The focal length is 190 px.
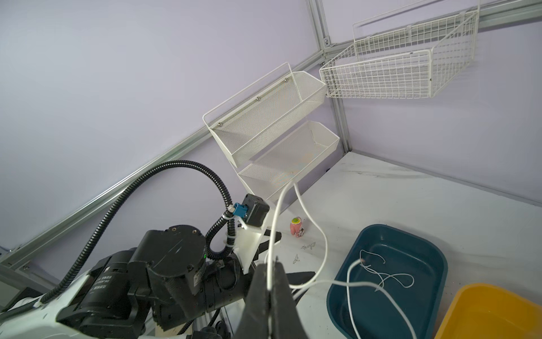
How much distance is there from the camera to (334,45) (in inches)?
24.88

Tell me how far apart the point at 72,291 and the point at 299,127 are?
63.5cm

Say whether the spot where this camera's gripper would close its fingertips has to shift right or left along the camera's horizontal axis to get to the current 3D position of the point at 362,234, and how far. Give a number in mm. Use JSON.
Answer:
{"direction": "right", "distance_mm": 238}

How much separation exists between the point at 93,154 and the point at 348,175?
780 millimetres

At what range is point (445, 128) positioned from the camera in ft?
1.680

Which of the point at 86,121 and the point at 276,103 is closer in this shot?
the point at 86,121

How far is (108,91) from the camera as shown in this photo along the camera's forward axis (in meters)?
0.432

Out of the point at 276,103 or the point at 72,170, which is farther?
the point at 276,103

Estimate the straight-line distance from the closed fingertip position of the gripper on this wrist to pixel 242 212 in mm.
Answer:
156

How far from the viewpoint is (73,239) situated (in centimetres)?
48.1

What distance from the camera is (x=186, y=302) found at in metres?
0.198

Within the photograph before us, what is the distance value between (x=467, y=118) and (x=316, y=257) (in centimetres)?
50.3

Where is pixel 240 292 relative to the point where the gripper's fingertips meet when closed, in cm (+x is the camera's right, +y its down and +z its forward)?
(-3.5, 10.8, 15.6)

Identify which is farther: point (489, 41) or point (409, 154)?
point (409, 154)

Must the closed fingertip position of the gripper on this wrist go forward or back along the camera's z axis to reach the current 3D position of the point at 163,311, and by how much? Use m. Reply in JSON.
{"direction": "forward", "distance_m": 0.116}

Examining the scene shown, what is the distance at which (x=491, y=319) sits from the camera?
327 mm

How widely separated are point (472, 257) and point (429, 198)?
162mm

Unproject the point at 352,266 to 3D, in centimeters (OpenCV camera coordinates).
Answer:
(20.3, 23.1, 45.7)

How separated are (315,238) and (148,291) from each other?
0.490 metres

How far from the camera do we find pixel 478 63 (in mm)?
395

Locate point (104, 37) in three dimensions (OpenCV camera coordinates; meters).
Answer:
(-0.348, -0.253, 0.406)

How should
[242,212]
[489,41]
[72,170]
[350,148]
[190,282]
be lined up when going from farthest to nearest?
[350,148], [72,170], [489,41], [242,212], [190,282]

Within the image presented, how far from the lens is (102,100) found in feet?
1.419

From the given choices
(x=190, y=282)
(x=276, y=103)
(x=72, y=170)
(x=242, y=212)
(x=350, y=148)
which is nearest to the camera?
(x=190, y=282)

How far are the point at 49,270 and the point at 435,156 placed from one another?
43.09 inches

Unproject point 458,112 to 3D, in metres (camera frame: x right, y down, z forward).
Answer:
(0.472, -0.119, 0.469)

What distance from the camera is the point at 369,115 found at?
68.8cm
